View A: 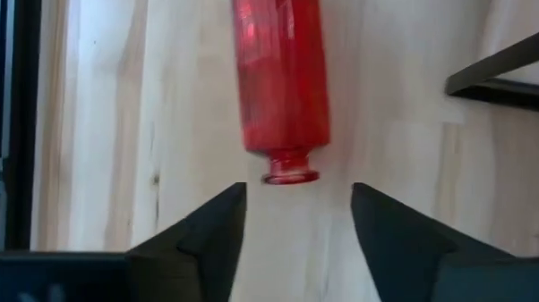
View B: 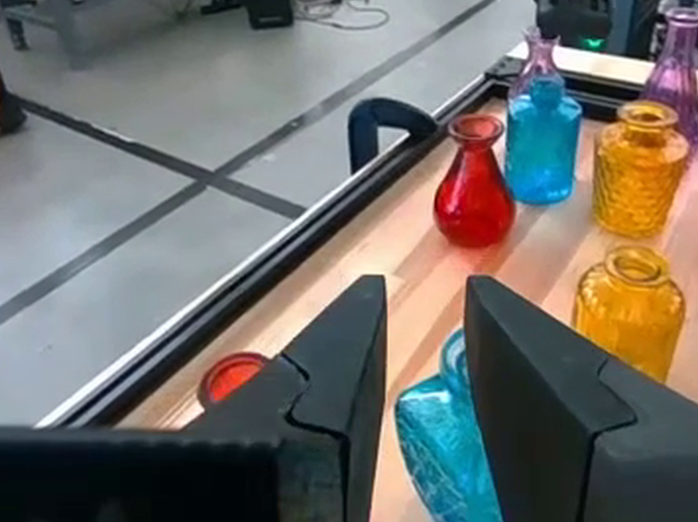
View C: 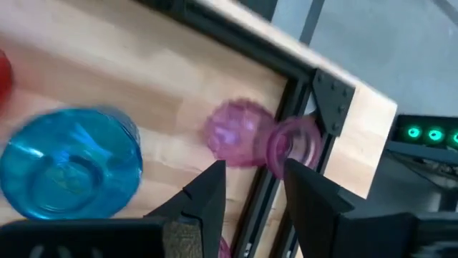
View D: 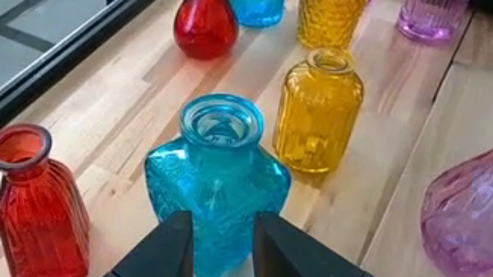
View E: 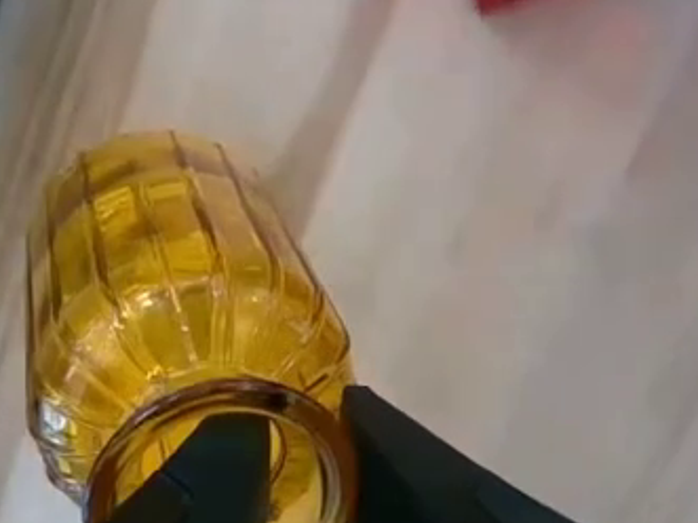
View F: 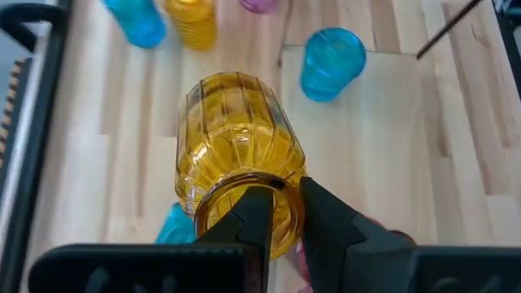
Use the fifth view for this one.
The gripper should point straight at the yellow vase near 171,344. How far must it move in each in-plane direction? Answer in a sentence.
Translate 2.1 cm left and 1.6 cm up.
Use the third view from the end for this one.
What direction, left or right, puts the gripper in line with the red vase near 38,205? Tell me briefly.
Left, no doubt.
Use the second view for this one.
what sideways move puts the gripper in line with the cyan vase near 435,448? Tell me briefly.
Probably 1.5 cm right.
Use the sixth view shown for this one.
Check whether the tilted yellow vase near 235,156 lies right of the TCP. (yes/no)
No
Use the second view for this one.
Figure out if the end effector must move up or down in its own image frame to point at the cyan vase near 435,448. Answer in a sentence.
Move down in the image.
